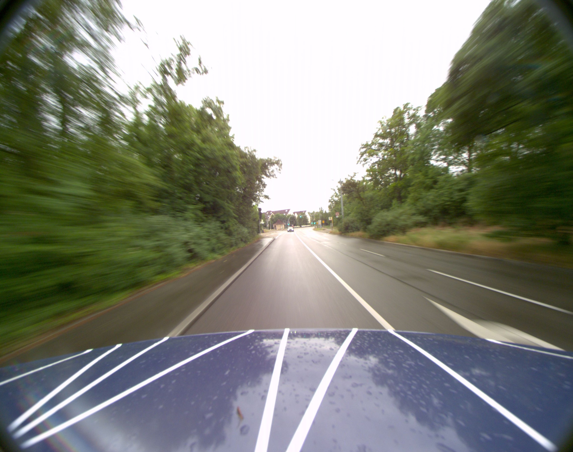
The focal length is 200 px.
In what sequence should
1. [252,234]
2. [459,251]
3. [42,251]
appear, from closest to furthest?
[42,251] < [459,251] < [252,234]

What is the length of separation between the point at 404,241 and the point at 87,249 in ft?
49.7

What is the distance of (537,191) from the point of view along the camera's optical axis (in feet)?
22.3

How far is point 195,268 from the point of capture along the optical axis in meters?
8.23

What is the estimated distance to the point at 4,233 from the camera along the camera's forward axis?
3.59 m

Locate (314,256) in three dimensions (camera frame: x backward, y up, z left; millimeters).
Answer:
(-10964, -1516, -1459)

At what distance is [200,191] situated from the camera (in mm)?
13771

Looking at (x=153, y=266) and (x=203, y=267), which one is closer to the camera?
(x=153, y=266)

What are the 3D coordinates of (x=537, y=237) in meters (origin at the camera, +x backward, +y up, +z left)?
(-7.37, -0.33, -9.14)

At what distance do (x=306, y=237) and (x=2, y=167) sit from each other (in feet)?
80.4

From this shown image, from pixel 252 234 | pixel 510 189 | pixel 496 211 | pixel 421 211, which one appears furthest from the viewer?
pixel 421 211

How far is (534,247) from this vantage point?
7602mm

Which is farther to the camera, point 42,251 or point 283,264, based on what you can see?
point 283,264

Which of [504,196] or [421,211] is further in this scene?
[421,211]

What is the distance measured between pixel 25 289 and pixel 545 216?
12.7 meters

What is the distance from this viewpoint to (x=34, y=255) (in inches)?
142

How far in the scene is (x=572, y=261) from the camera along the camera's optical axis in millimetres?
5653

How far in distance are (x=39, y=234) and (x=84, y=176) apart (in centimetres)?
178

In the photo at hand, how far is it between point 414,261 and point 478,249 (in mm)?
2716

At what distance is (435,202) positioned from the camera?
19.2 metres

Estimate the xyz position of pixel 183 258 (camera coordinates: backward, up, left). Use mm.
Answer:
(-7438, -1108, 3847)

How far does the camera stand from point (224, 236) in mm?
11939

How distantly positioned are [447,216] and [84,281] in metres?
24.5
